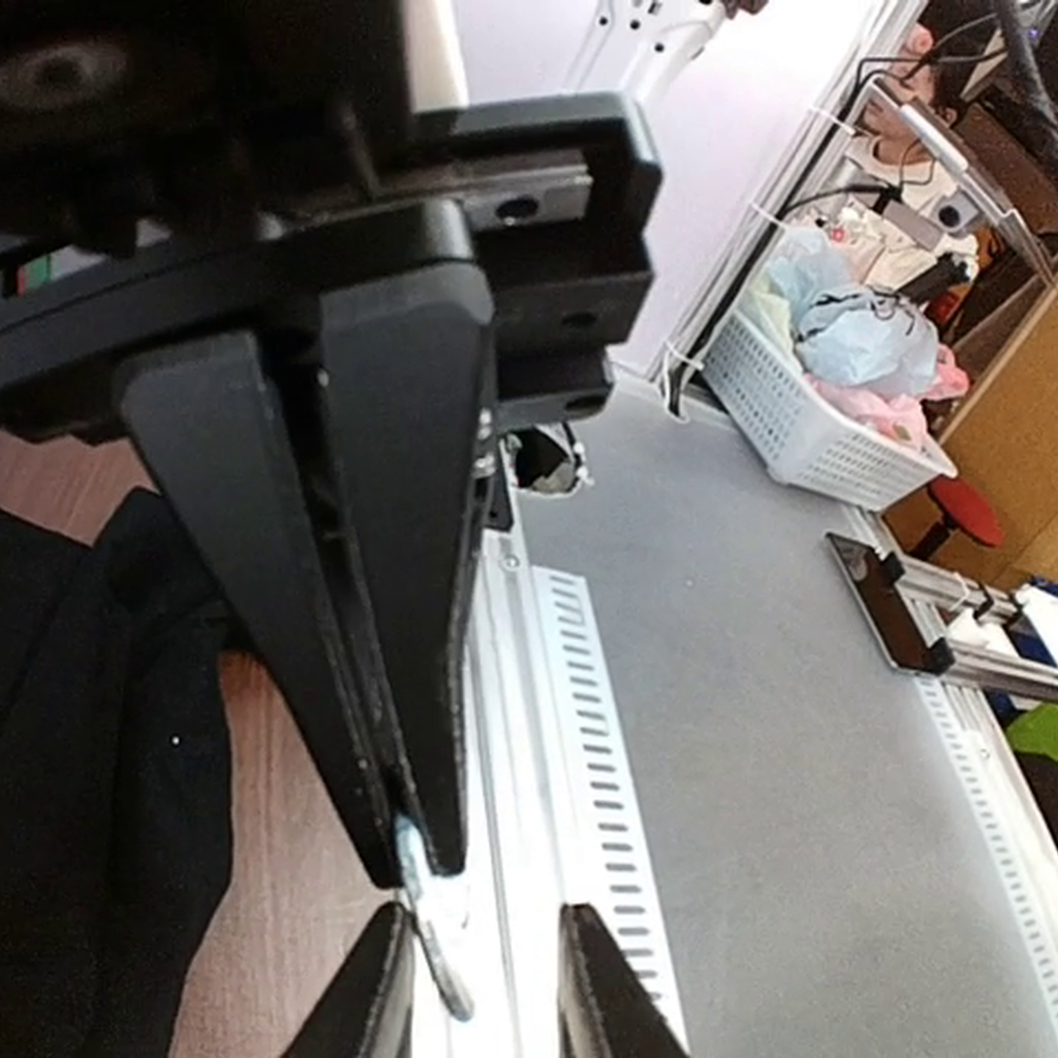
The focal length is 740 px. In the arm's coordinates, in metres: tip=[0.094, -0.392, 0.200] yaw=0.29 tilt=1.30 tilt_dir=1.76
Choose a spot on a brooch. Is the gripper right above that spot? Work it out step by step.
Brooch: at (437, 937)
Spot straight below the gripper: below the image
Offset right in the image: about -0.008 m
Offset up in the image: about -0.001 m
Image right, in the arm's axes = (cos(yaw), sin(yaw)) = (cos(0.29), sin(0.29)) = (0.958, 0.286)
Image up, in the arm's axes = (-sin(yaw), cos(yaw)) = (-0.286, 0.958)
Move = offset right * image right + offset up * image up = -0.008 * (0.958, 0.286) + (-0.001) * (-0.286, 0.958) = (-0.007, -0.003) m
Goal = tip + move = (0.094, -0.392) + (-0.007, -0.003) = (0.087, -0.395) m
Distance to move = sqrt((-0.007)^2 + (-0.003)^2) = 0.008 m
Lined up (within 0.02 m)? 0.008 < 0.02, so yes
